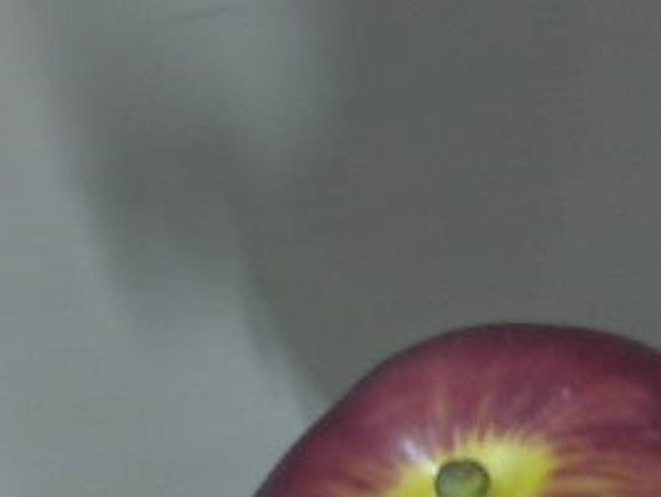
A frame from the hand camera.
[INFO] camera depth of pixel (229, 406): 0.221 meters.
[INFO] camera depth of pixel (510, 105): 0.202 meters.
[INFO] camera depth of pixel (324, 33): 0.201 meters.
[INFO] camera depth of pixel (182, 247): 0.213 meters.
[INFO] camera depth of pixel (652, 296): 0.211 meters.
[INFO] camera depth of pixel (108, 197): 0.211 meters.
